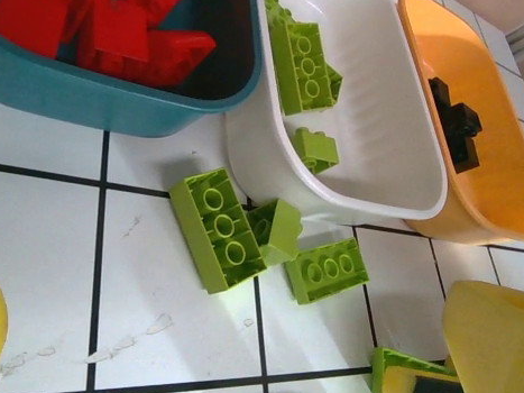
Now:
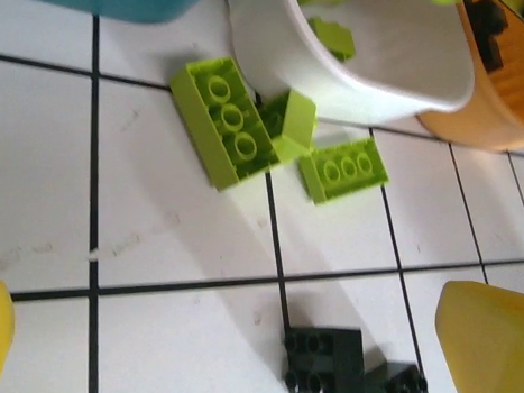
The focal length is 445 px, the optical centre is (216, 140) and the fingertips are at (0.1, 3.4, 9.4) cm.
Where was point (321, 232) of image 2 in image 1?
[304, 332]
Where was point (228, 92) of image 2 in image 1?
[221, 202]
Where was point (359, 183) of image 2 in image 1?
[341, 283]
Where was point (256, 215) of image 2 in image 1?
[243, 315]
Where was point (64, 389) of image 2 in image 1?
out of view
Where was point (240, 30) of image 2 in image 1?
[234, 142]
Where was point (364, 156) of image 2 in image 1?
[346, 257]
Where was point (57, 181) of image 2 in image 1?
[64, 286]
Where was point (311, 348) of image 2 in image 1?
out of view
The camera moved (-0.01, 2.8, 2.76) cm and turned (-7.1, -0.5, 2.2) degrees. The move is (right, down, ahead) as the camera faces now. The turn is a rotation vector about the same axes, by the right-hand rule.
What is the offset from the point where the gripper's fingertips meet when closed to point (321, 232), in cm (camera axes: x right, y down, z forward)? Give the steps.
Match in image 1: (304, 332)
Lens distortion: small
Corrected for the turn = (304, 332) rotated by (7.1, 0.5, -2.2) degrees = (310, 267)
Parallax in y = 267 - 232 = 35 px
Pixels from centre = 267 - 140 = 127 px
Depth = (focal length × move down - pixels from centre × move ahead) / parallax = (445 × 2.8 - 127 × 2.76) / 35 = (1246 - 350.52) / 35 = 895.48 / 35 = 25.6 cm
Right of the camera = (x - centre x) × depth / focal length = (321 - 216) × 25.6 / 445 = 6.0 cm
Down from the camera = (y - centre y) × depth / focal length = (232 - 140) × 25.6 / 445 = 5.3 cm
Offset = (right, down, depth) - fingertips = (6.0, 5.3, 25.6) - (0.1, 3.4, 9.4) = (5.9, 1.9, 16.2) cm
Between the fingers? no
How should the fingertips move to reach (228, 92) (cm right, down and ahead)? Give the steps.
Match in image 1: (221, 202)
Lens distortion: small
Corrected for the turn = (221, 202) rotated by (7.1, 0.5, -2.2) degrees = (226, 146)
Parallax in y = 146 - 92 = 54 px
Pixels from centre = 146 - 140 = 6 px
Depth = (focal length × move down - pixels from centre × move ahead) / parallax = (445 × 2.8 - 6 × 2.76) / 54 = (1246 - 16.56) / 54 = 1229.44 / 54 = 22.8 cm
Right of the camera = (x - centre x) × depth / focal length = (228 - 216) × 22.8 / 445 = 0.6 cm
Down from the camera = (y - centre y) × depth / focal length = (92 - 140) × 22.8 / 445 = -2.5 cm
Offset = (right, down, depth) - fingertips = (0.6, -2.5, 22.8) - (0.1, 3.4, 9.4) = (0.5, -5.9, 13.4) cm
Between the fingers? no
